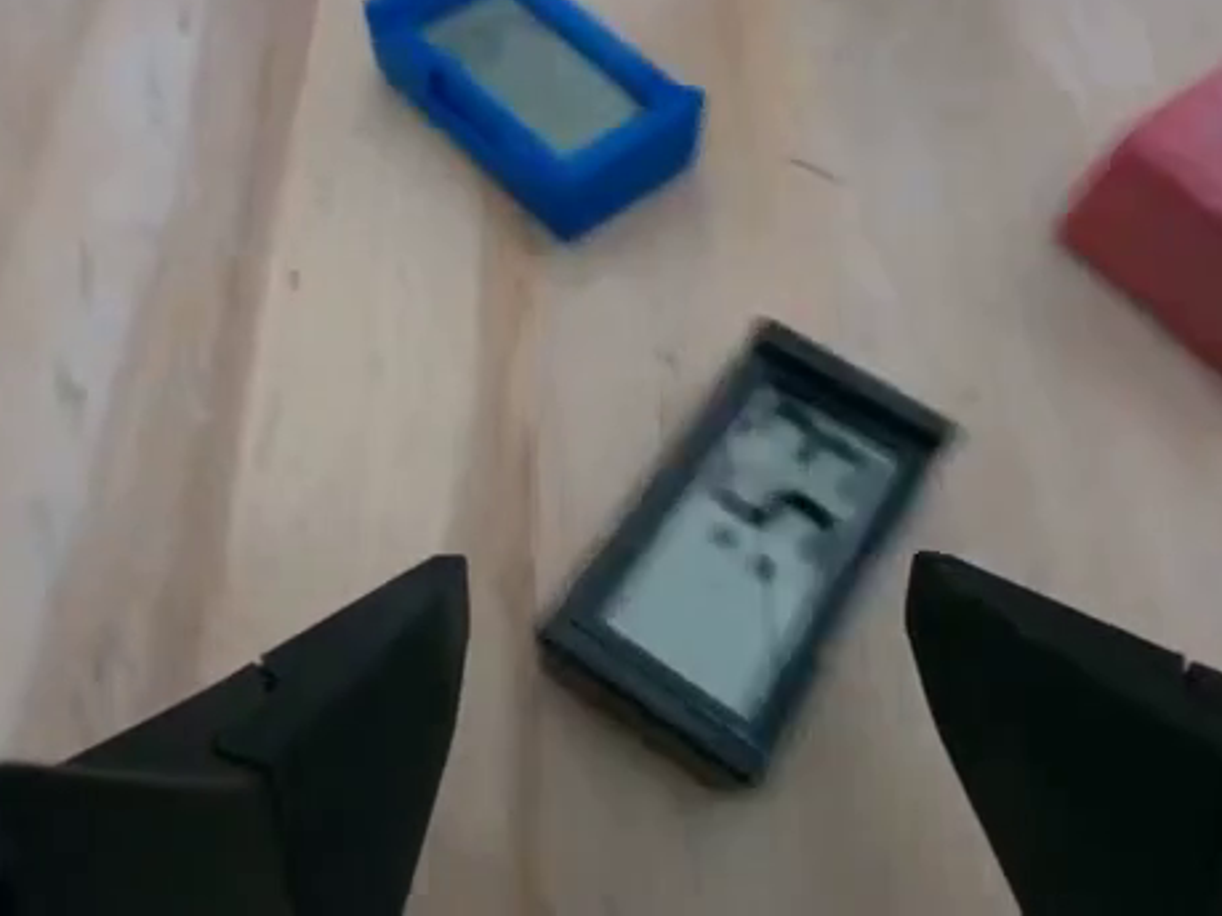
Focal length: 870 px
How wide is the small black display clock at (690, 627), for grasping purposes? [mm]
~32 mm

Straight-line distance, the small black display clock at (690, 627) to the blue clock at (549, 99)? [mm]
~100 mm

Of the blue clock at (549, 99) and the small black display clock at (690, 627), which sits deeper in the scene?
The blue clock

